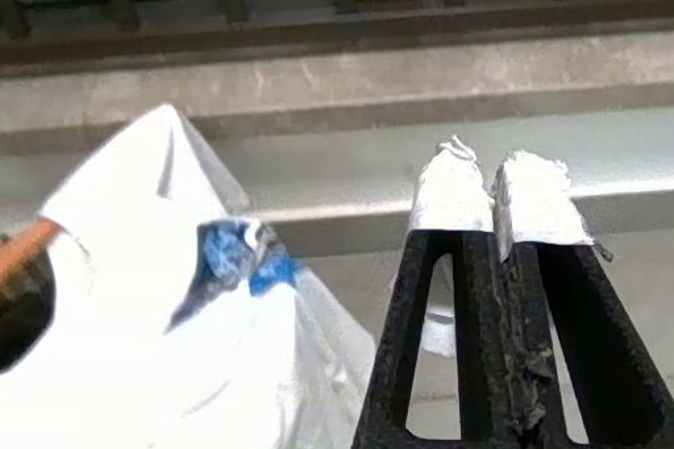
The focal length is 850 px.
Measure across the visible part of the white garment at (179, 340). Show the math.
True span ≈ 27.2 cm
Opposite edges: (14, 365), (349, 316)
Span in the image = √((349 - 14)² + (365 - 316)²) = 339 px
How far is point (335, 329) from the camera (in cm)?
67.1
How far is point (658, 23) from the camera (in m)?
1.013
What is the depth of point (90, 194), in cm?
77.1
